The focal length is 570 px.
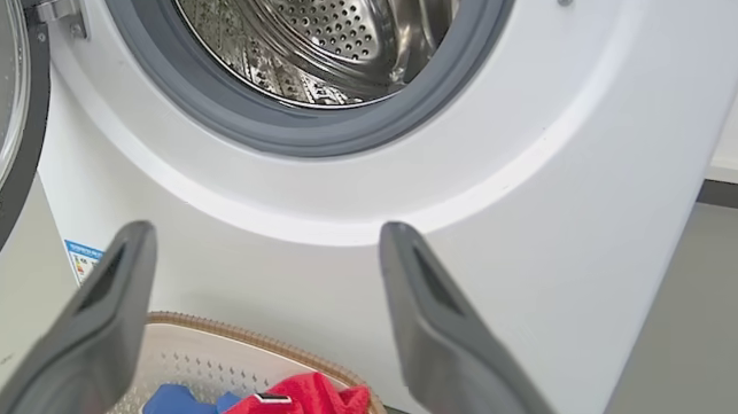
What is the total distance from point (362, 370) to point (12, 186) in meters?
0.393

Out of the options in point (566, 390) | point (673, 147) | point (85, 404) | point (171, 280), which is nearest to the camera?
point (85, 404)

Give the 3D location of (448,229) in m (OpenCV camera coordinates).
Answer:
(0.061, 0.018, 0.475)

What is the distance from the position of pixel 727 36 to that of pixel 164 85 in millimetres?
412

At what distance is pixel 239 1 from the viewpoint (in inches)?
32.57

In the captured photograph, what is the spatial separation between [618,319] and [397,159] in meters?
0.209

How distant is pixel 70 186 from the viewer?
0.593 m

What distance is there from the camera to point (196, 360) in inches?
22.38

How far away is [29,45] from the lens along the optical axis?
0.448 meters

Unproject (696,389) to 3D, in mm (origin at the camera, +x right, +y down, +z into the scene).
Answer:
(366, 208, 715)

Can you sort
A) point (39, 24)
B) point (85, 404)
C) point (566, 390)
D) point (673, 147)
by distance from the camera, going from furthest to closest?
point (566, 390)
point (39, 24)
point (673, 147)
point (85, 404)

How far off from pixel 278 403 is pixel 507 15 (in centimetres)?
34.9

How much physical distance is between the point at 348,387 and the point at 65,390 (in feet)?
1.512

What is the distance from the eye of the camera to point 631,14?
1.195 ft

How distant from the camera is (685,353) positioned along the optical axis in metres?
0.759

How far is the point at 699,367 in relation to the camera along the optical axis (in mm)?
742

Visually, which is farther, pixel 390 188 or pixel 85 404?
pixel 390 188

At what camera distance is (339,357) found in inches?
23.88

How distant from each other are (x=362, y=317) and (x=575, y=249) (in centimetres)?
20.5

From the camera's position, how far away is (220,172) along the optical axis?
53.6 cm

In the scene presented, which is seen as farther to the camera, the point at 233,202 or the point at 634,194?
the point at 233,202

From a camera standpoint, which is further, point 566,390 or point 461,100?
point 566,390

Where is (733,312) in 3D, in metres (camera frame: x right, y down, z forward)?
(0.466, 0.137, 0.825)
